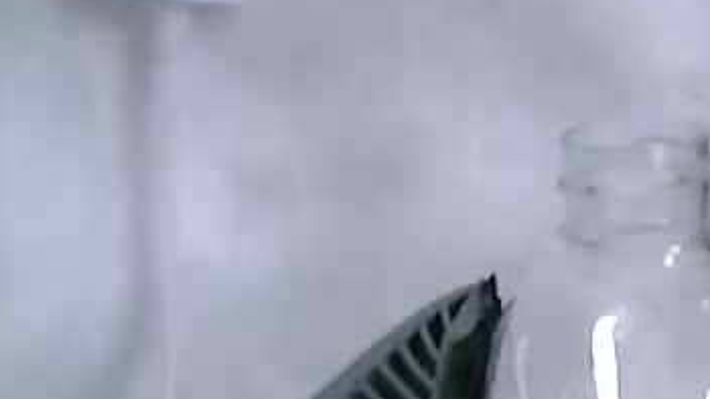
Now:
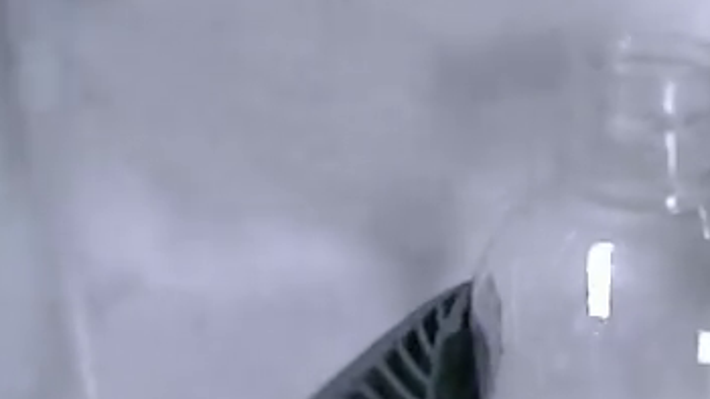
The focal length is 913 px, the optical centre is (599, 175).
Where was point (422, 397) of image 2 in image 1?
on the gripper
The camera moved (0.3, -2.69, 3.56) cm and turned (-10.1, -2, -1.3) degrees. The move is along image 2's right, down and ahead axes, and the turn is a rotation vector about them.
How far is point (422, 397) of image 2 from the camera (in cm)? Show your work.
Match in image 1: it moves with the camera, so can't triangulate
Depth by eye ~ 10.6 cm
